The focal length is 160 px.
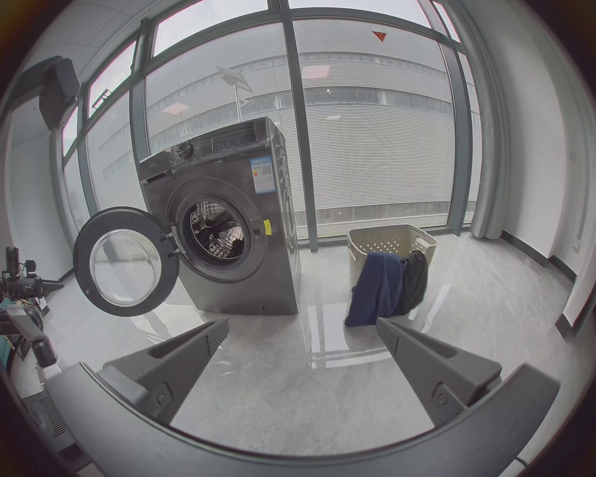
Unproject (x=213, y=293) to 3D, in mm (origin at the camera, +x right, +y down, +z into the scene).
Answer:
(-423, 278, 720)

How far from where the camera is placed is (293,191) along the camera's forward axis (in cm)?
125.3

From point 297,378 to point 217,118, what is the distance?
1.688m

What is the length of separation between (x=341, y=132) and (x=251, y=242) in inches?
42.37

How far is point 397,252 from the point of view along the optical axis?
2.681 ft

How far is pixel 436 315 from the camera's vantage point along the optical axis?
591 mm

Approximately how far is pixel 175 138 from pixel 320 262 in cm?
163.8

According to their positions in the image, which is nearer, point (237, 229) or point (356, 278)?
point (356, 278)

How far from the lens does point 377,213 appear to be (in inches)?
53.30

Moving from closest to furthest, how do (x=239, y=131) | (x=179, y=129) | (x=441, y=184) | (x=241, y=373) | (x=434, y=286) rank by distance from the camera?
(x=239, y=131)
(x=241, y=373)
(x=434, y=286)
(x=179, y=129)
(x=441, y=184)

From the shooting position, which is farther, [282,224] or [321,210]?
[321,210]

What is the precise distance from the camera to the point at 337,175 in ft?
4.006

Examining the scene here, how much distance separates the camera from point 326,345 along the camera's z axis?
59.7cm

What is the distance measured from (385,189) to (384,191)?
24mm

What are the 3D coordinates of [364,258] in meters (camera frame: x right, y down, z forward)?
(0.245, 0.077, 0.570)

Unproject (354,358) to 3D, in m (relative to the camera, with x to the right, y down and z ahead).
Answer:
(0.218, 0.475, 0.522)

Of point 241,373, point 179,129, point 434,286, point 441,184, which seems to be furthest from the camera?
point 441,184

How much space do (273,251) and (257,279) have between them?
0.535ft

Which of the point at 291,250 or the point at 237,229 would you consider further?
the point at 237,229

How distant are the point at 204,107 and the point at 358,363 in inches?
74.62

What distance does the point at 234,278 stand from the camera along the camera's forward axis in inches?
26.38

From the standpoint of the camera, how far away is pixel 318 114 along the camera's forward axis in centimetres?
101.9

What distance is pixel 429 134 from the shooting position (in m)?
1.010
